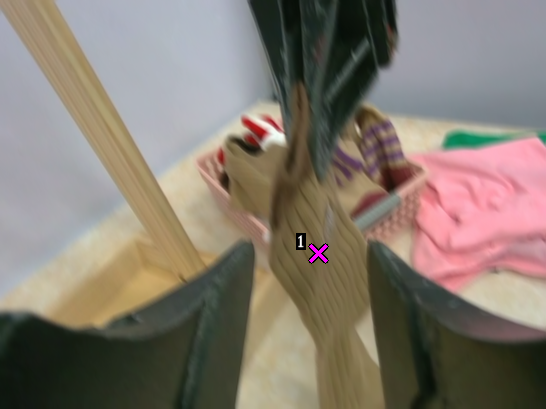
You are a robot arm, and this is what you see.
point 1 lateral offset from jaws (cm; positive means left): -0.4
